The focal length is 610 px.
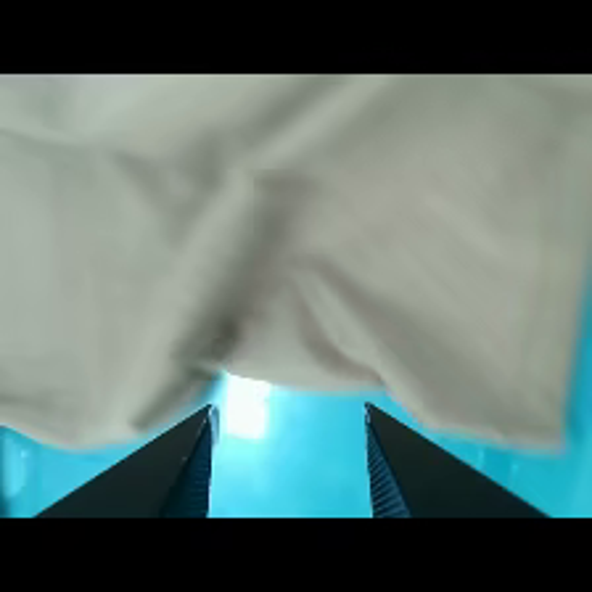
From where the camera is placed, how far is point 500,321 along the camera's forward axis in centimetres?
29.7

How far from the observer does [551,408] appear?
0.973ft

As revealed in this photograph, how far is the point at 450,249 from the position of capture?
0.299 metres

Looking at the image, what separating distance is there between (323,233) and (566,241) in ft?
0.376

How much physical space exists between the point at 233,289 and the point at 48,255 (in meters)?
0.123

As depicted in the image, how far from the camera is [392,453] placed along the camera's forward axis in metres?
0.134

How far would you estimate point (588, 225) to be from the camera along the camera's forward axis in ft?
0.912

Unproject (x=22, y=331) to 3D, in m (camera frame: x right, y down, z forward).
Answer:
(-0.150, 0.002, 0.387)

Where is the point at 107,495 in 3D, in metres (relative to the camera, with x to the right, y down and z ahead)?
(-0.028, 0.031, 0.113)

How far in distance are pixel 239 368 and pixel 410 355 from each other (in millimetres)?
96

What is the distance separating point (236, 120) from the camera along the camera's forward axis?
32.3 centimetres

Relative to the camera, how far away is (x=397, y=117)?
0.976 ft

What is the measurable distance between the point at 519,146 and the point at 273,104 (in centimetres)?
12.2

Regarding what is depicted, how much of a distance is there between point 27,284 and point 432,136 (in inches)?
9.98

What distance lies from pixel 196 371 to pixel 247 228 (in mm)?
89

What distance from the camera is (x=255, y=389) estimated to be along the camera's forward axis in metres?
0.347

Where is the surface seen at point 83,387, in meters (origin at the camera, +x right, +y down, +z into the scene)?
(-0.109, 0.037, 0.380)

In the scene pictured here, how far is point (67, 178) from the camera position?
0.361m
